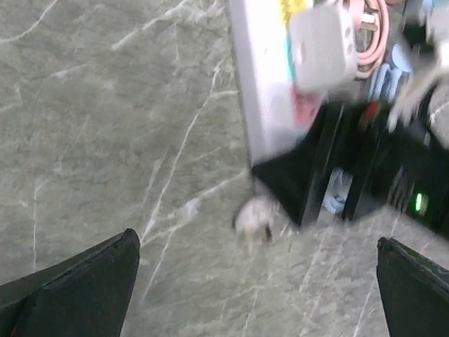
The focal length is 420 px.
The white adapter at (320, 30): how wide? A rough figure will do.
Answer: 6cm
Guess how far the power strip is from the lens. A rough figure will do.
Answer: 34cm
